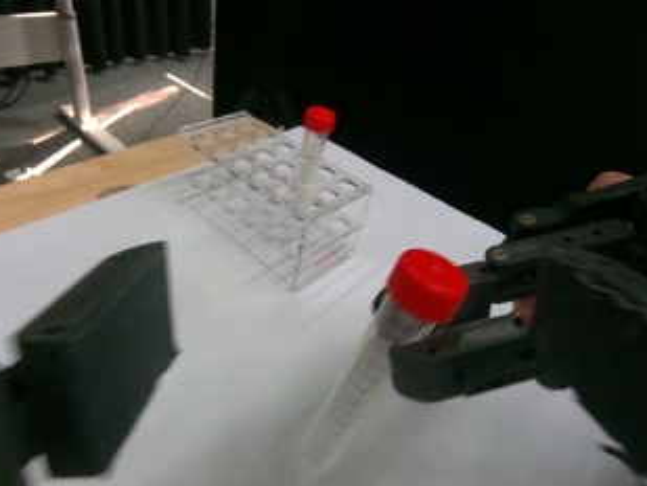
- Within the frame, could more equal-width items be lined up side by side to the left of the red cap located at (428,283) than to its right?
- yes
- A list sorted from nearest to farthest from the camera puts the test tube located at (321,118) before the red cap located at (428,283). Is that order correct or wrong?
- wrong
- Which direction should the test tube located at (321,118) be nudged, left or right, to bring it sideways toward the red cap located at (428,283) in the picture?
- right
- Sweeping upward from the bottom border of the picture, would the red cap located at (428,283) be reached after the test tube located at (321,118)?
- no
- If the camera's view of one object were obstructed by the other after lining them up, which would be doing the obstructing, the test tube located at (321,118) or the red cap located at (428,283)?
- the red cap
